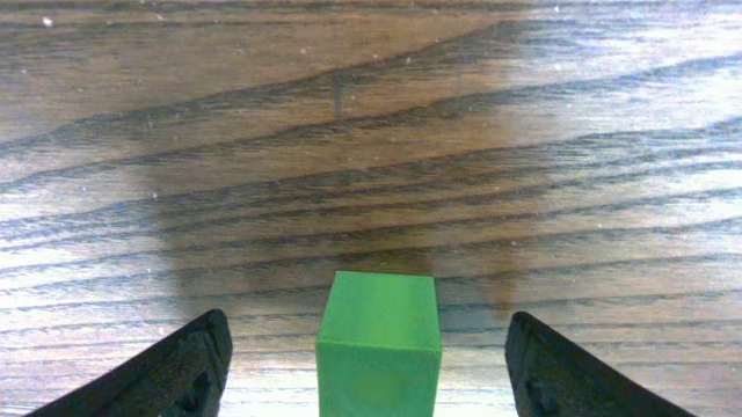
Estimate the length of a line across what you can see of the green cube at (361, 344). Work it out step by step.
True size: about 2.5 cm
Endpoints: (317, 344), (439, 344)
Size in pixels = 439 - 317 = 122 px
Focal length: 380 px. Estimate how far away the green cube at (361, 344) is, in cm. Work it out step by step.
Distance = focal length * true size / size in pixels = 380 * 2.5 / 122 = 7.8 cm
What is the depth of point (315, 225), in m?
0.096
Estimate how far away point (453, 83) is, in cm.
7.9
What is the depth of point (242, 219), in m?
0.097
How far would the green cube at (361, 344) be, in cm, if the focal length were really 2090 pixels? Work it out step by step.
Distance = focal length * true size / size in pixels = 2090 * 2.5 / 122 = 42.8 cm
